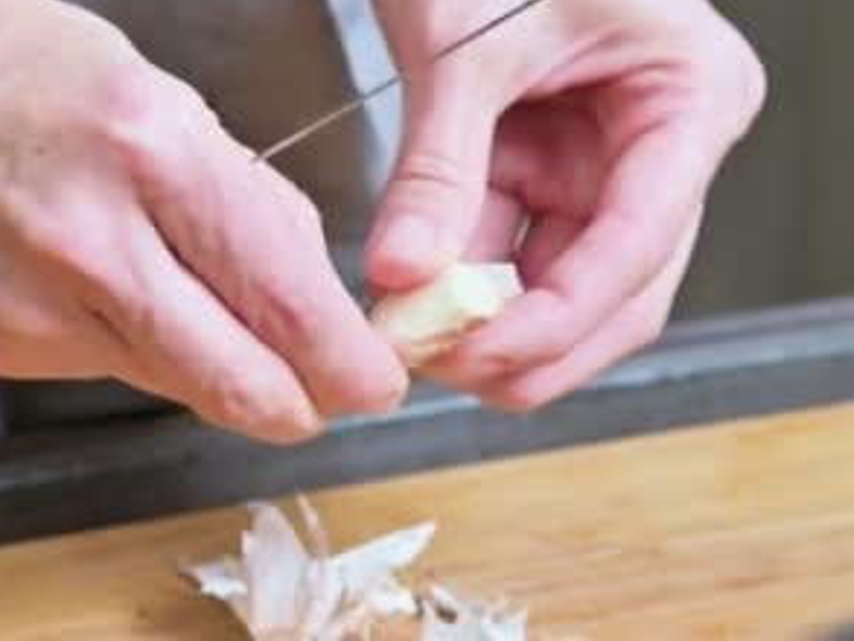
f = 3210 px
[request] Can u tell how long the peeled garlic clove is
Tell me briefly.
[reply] 3.0 cm.
